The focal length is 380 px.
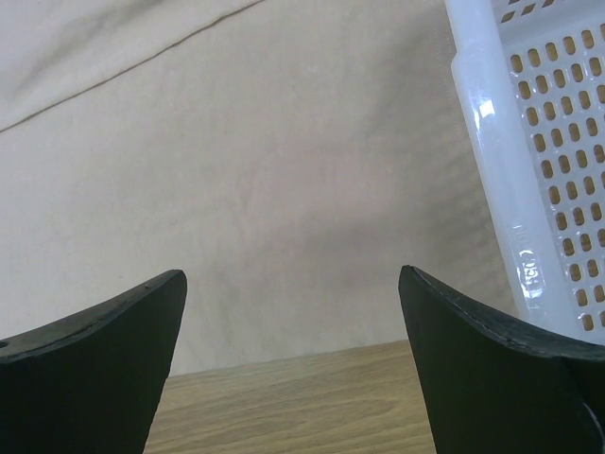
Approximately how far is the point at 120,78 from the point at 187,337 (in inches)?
7.41

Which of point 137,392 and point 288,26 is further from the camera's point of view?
point 288,26

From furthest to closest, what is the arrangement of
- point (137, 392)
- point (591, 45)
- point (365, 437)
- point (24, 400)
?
1. point (365, 437)
2. point (591, 45)
3. point (137, 392)
4. point (24, 400)

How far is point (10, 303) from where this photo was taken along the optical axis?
0.29 m

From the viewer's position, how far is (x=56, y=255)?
0.28 metres

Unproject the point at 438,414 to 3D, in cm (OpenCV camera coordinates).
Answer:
(4.0, 5.5, 11.0)

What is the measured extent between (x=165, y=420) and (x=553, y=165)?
312 millimetres

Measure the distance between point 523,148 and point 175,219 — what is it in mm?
214

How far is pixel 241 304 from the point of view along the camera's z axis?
0.26 meters

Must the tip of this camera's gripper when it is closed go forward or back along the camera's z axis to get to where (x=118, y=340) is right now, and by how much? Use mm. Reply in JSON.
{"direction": "back", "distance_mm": 53}

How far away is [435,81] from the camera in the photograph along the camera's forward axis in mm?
226

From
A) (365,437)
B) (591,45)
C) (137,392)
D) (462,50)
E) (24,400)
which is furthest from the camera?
(365,437)

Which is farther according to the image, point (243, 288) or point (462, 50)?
point (243, 288)

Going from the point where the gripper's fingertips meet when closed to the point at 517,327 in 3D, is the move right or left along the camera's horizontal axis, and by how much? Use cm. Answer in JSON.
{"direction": "right", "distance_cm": 5.5}

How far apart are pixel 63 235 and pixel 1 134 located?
0.09 metres

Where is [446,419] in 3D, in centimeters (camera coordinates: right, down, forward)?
(4.0, 5.3, 10.3)

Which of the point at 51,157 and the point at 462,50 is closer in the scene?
the point at 462,50

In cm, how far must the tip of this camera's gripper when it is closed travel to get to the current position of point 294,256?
10.1

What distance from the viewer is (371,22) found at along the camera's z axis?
0.749ft

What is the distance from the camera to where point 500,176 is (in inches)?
5.09

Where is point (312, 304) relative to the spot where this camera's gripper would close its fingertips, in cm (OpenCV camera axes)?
(1.1, 3.1, 10.2)

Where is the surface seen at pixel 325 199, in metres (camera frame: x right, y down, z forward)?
(0.014, -0.020, 0.243)

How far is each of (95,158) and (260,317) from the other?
16.4 centimetres

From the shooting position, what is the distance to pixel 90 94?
10.33 inches

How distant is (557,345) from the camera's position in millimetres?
73

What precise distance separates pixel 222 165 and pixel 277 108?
0.174 ft

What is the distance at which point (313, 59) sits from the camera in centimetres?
23.6
